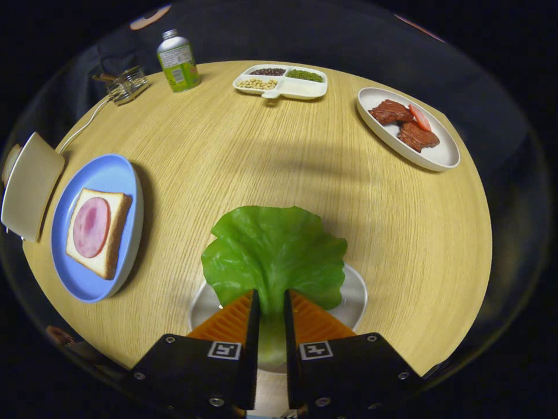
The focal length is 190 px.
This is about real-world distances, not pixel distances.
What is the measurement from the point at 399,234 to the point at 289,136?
0.182 meters

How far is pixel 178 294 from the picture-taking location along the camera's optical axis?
147 millimetres

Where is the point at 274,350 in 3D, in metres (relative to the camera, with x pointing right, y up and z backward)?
(-0.003, -0.117, -0.101)

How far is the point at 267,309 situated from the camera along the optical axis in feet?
0.391

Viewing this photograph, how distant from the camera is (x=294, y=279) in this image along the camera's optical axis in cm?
13.5

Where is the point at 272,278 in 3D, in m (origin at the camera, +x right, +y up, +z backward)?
(-0.005, -0.058, -0.133)

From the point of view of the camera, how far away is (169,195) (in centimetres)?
18.6

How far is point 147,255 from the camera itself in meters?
0.159

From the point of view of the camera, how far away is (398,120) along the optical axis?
0.234 meters

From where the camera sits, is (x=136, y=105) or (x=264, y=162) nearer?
(x=264, y=162)

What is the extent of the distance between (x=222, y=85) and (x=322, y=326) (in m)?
0.423

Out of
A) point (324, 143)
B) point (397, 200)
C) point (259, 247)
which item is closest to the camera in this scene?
point (259, 247)

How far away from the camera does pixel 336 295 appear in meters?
0.132

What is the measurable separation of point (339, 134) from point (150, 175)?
24.9 centimetres

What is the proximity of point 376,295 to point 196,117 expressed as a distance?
1.142 feet

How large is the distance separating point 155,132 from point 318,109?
0.253m

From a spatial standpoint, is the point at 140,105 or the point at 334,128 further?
the point at 140,105

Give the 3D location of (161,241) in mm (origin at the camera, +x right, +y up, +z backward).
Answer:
(-119, -36, -166)

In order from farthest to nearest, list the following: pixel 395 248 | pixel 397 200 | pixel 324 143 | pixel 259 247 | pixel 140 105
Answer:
pixel 140 105 > pixel 324 143 > pixel 397 200 > pixel 395 248 > pixel 259 247

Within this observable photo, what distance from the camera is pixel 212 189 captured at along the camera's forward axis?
7.44 inches

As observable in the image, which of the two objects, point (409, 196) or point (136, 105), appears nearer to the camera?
point (409, 196)

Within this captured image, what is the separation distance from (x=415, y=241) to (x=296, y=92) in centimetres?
29.7

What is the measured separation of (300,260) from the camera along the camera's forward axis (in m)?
0.140
